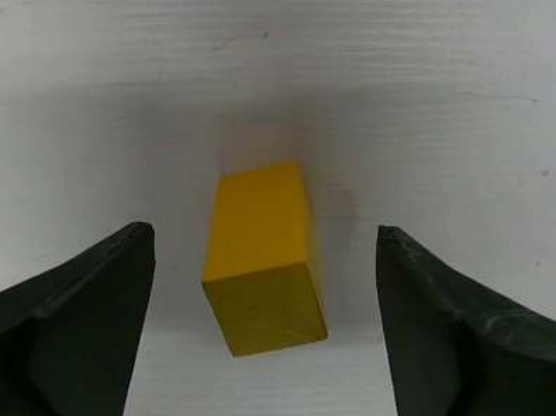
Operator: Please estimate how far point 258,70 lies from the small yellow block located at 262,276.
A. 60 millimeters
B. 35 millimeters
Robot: A
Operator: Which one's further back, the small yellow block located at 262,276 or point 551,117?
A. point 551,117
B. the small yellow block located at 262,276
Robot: A
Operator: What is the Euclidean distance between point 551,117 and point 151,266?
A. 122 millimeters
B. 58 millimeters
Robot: A
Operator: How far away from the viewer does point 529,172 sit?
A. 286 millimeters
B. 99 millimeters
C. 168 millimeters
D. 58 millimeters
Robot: C
